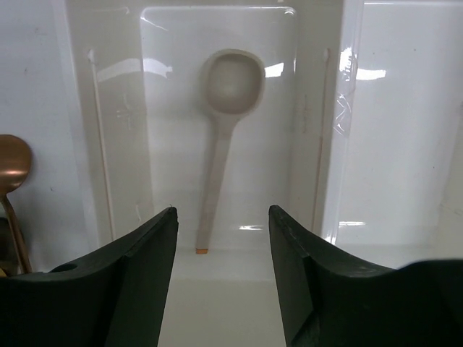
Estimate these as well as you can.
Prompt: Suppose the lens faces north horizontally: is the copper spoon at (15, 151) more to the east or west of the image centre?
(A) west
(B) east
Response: (A)

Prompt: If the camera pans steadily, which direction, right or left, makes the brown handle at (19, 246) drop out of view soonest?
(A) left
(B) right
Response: (B)

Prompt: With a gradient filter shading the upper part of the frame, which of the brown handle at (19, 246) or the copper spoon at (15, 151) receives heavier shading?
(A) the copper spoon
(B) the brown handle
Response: (A)

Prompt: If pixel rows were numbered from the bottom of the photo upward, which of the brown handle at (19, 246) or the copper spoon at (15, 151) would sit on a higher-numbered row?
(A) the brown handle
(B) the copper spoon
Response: (B)

